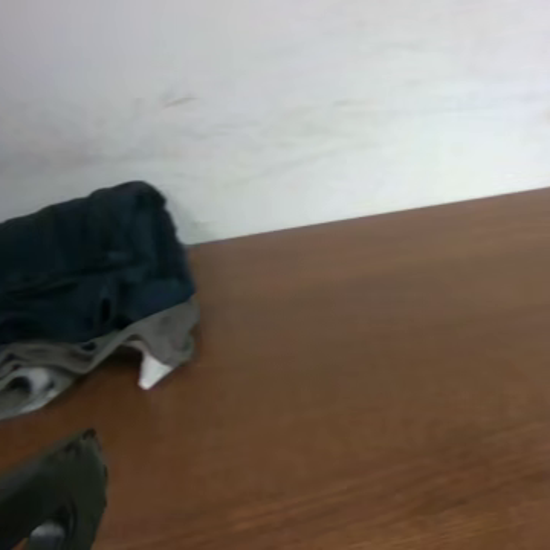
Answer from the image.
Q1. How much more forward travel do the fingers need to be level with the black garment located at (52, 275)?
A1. 29.8 centimetres

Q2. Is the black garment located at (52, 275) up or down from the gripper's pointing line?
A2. down

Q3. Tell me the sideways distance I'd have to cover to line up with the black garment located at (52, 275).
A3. left by 24.7 centimetres

